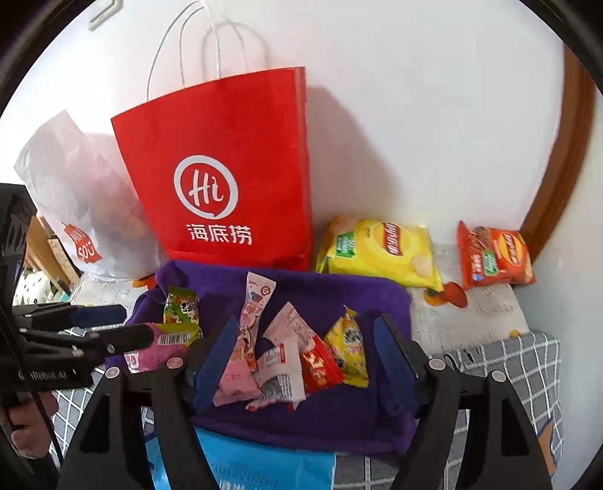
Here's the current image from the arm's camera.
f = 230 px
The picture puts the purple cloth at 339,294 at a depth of 29.5cm.
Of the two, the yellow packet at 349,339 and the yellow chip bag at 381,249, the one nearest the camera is the yellow packet.
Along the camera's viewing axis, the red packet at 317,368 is 20.0cm out.
